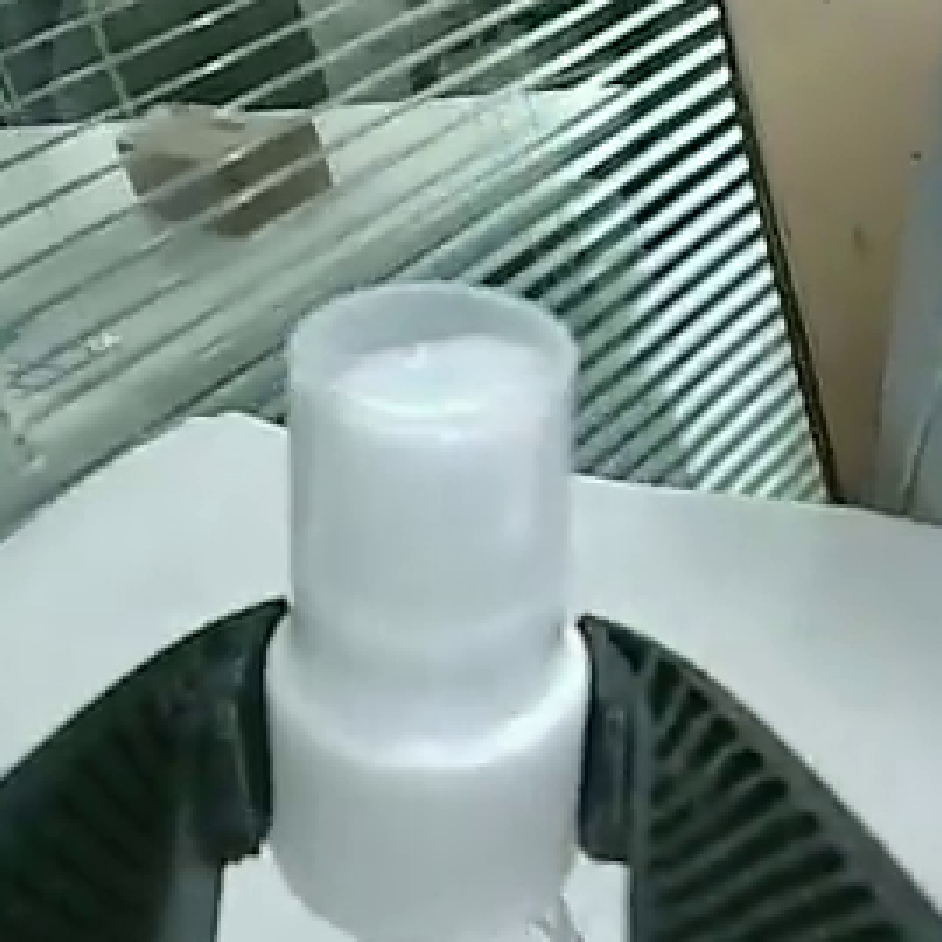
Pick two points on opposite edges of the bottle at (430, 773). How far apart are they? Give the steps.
Real span ≈ 2.4 cm
Edge pixels: (275, 780), (579, 767)
Span in the image = √((579 - 275)² + (780 - 767)²) = 304 px
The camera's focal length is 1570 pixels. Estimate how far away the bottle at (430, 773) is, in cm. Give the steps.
Distance from the camera = focal length × real span / span in the image = 1570 × 2.4 / 304 = 12.4 cm
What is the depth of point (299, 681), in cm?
12.3
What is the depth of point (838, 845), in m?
0.101
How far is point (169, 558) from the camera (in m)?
0.613
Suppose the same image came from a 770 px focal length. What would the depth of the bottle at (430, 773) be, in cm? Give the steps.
Distance from the camera = focal length × real span / span in the image = 770 × 2.4 / 304 = 6.1 cm
